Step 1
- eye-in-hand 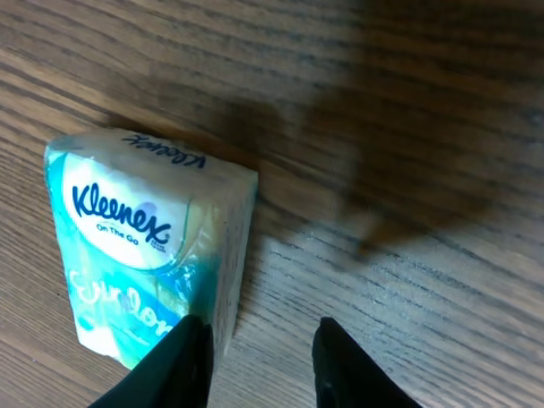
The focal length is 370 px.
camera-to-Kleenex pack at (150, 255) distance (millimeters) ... 89
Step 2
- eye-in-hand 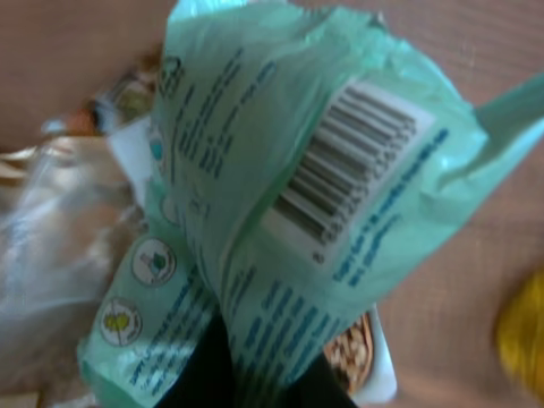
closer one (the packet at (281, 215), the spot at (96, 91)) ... packet at (281, 215)
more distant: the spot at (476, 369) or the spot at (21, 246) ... spot at (476, 369)
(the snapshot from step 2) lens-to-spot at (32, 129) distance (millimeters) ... 136
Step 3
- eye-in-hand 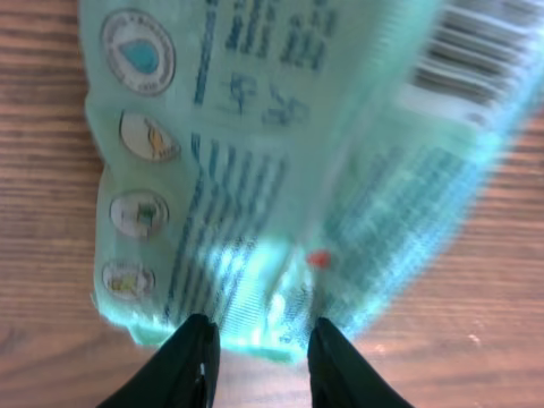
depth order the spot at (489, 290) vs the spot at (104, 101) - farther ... spot at (489, 290)
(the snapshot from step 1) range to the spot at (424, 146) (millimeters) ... 84
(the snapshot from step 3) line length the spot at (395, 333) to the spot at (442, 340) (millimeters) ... 18
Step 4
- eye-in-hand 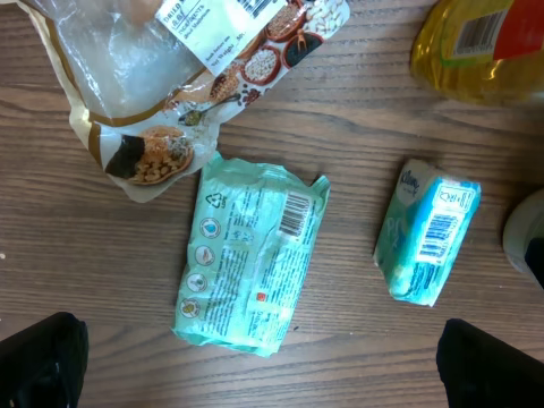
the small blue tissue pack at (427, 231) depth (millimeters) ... 197
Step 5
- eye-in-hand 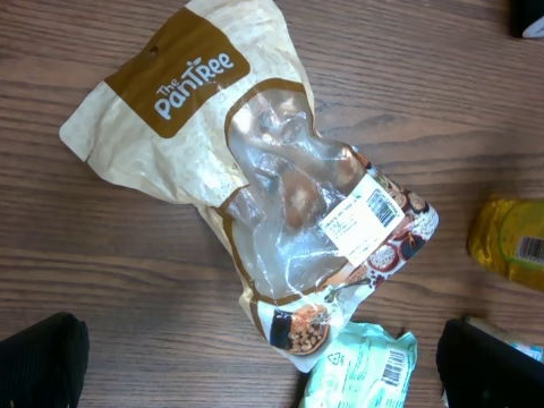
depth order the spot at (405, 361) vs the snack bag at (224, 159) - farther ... spot at (405, 361)
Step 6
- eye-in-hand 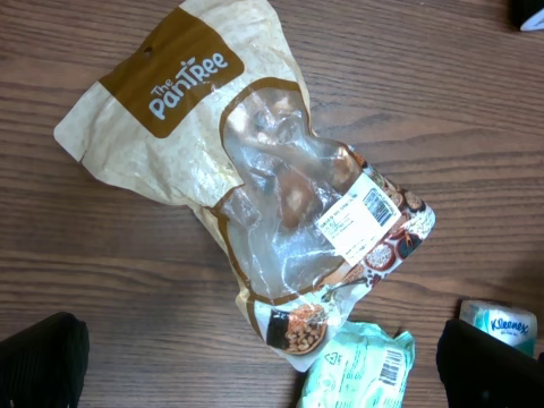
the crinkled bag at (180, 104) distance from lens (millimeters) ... 198
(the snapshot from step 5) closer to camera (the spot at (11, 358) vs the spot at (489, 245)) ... spot at (11, 358)
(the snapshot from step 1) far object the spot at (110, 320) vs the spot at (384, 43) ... spot at (110, 320)
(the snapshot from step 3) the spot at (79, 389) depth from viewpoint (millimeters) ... 145
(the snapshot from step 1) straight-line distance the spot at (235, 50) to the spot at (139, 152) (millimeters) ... 35
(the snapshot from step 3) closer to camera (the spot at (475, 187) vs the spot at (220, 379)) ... spot at (475, 187)
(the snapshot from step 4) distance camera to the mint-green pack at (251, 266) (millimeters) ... 228
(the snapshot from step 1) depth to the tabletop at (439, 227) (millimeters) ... 91
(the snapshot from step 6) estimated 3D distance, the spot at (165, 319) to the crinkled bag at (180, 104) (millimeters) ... 146
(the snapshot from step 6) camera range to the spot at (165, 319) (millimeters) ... 251
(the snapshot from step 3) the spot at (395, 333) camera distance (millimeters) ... 130
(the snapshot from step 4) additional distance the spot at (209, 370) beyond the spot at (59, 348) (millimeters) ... 194
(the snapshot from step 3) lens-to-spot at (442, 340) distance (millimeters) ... 132
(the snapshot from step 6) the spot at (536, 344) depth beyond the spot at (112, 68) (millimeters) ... 85
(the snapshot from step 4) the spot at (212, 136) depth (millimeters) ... 189
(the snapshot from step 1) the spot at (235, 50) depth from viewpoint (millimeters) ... 89
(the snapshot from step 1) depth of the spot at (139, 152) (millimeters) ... 94
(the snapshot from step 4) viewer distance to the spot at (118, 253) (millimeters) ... 245
